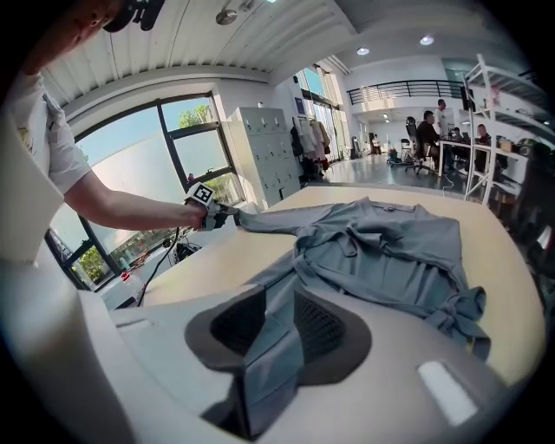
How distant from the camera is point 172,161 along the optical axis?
1576 mm

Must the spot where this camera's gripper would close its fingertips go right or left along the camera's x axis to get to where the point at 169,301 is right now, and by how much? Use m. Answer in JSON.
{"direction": "left", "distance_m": 0.289}

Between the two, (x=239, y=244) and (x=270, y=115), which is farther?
(x=270, y=115)

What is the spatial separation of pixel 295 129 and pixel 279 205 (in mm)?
2683

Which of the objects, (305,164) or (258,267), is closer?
(258,267)

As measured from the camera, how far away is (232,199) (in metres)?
2.489

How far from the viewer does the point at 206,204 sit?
15.44 inches

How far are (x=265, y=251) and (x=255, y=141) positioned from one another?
1.859 meters

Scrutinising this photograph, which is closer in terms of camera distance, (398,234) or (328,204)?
(398,234)

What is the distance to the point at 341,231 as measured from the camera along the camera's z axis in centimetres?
31.8

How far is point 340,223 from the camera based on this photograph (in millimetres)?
375

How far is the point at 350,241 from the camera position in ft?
0.946

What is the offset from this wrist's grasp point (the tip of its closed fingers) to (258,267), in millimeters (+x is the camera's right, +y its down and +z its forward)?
(-43, 61, 210)

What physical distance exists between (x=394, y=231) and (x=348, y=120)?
7.060 m

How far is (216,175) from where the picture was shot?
6.901 ft

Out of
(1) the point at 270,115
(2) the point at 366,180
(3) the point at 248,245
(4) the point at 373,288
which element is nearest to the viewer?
(4) the point at 373,288

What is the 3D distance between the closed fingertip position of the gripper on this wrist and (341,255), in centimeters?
22.1

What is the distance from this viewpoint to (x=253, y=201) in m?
2.359

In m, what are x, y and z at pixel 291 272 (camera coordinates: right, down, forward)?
(0.028, 0.108, 0.268)

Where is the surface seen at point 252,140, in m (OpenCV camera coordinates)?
(-0.373, -1.175, 1.676)

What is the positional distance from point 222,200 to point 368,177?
3.109 metres

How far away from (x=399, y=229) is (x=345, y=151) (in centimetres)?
632.2

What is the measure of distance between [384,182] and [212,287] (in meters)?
2.918

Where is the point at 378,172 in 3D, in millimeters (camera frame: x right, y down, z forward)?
(2480, -1245, 2679)

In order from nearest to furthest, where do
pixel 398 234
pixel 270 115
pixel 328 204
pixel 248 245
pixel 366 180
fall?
1. pixel 398 234
2. pixel 248 245
3. pixel 328 204
4. pixel 270 115
5. pixel 366 180

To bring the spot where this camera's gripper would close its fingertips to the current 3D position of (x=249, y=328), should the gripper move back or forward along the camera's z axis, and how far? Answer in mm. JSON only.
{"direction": "back", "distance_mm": 25}

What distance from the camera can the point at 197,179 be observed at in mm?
1889
